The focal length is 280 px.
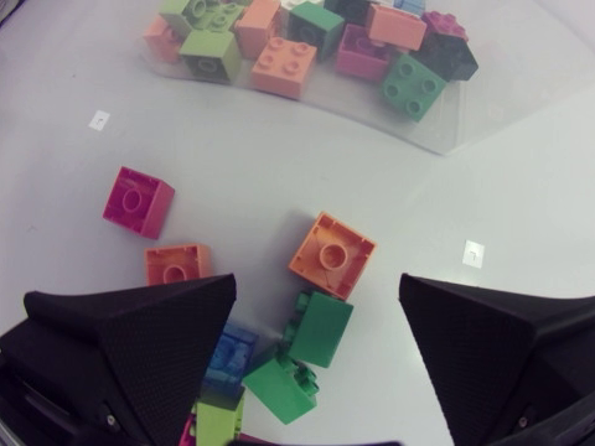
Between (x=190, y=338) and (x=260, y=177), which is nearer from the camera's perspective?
(x=190, y=338)

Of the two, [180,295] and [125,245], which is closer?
[180,295]

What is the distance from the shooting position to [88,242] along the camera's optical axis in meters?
0.15

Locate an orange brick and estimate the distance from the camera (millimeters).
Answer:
[332,253], 135 millimeters

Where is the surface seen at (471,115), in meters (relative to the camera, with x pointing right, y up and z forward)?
(0.082, 0.051, 0.109)

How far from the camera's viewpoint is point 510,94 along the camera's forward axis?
0.08 m

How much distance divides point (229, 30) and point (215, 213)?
0.322ft

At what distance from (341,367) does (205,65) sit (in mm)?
193

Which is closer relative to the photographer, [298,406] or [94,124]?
[298,406]

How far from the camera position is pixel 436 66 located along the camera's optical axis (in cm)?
8.8

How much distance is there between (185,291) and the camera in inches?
2.76

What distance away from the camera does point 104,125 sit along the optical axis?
0.17 m

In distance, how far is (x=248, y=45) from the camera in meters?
0.12

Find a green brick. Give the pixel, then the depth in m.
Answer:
[322, 328], 0.116 m

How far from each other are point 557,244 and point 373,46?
0.677 feet

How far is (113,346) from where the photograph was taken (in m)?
0.04

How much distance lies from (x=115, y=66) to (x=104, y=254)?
6.16 inches

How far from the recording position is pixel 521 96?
0.256 feet

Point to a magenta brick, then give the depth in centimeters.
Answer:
(138,202), 14.1 centimeters

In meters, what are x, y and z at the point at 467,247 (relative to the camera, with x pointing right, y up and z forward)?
(0.106, -0.016, 0.153)
